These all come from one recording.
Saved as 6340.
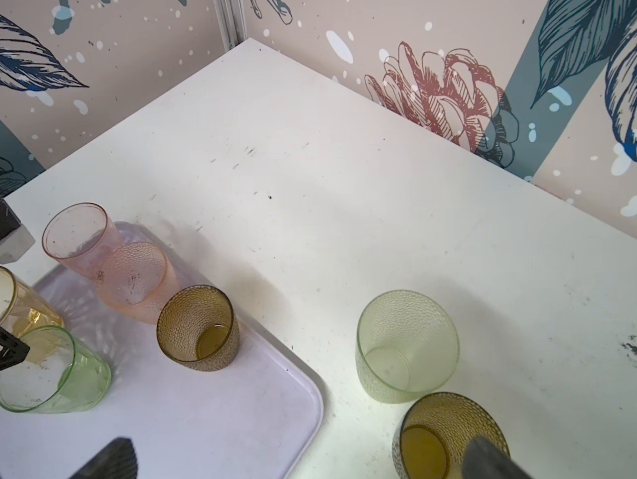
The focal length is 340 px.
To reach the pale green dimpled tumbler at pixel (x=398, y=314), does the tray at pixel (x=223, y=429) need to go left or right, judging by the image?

Right.

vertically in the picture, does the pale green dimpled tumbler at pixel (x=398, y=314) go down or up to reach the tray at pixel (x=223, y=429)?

Down.

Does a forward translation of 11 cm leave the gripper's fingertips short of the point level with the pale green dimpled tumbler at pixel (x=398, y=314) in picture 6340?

Yes.

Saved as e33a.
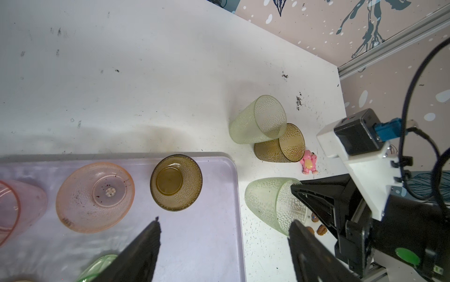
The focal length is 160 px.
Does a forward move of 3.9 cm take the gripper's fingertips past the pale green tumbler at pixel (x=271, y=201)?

No.

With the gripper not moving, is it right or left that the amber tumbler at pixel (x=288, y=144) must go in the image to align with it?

Left.

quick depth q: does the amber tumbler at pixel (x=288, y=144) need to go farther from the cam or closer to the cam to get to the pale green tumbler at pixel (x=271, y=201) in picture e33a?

Closer.

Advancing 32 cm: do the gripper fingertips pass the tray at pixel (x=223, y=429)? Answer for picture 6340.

Yes.

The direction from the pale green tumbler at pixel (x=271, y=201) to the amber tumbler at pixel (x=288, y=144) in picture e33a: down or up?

Up.

